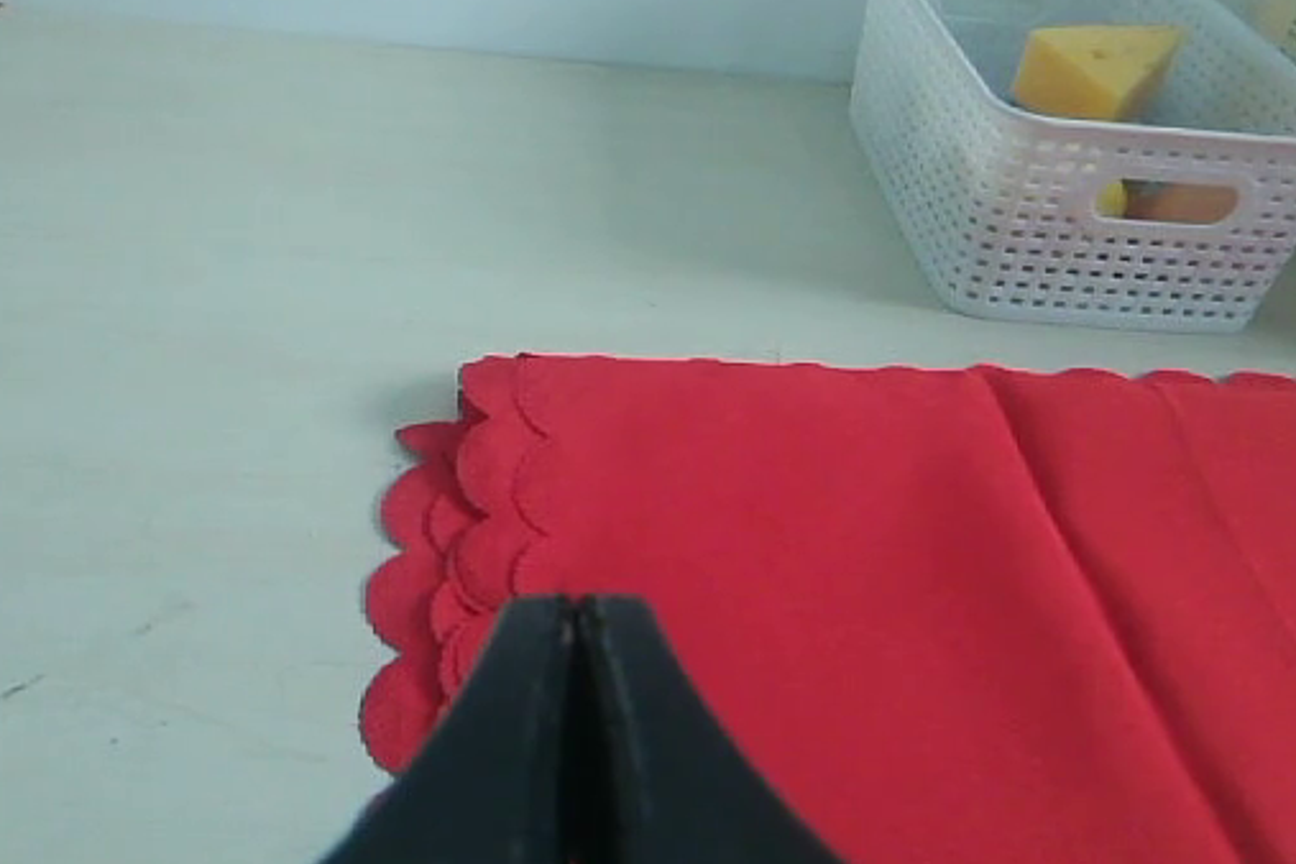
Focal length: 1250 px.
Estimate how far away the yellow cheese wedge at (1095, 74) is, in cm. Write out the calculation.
Real size: about 6.0 cm
Opposite edges: (1018, 74), (1166, 74)
Size in pixels = 1166 - 1018 = 148 px
Depth = focal length * real size / size in pixels = 1250 * 6.0 / 148 = 50.7 cm
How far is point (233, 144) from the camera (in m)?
0.554
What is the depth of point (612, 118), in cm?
61.5
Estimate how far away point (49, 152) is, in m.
0.531
